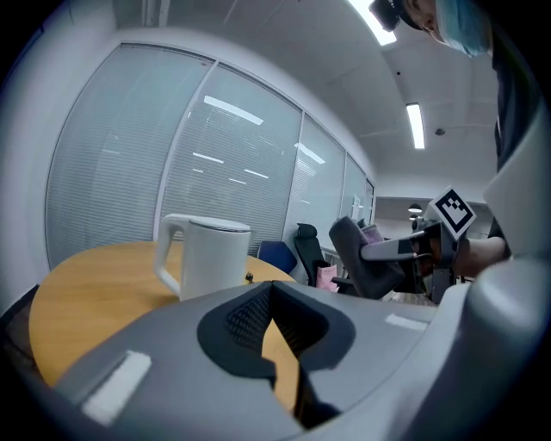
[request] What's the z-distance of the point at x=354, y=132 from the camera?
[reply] roughly 2.15 m
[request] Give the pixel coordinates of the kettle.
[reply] x=212, y=256
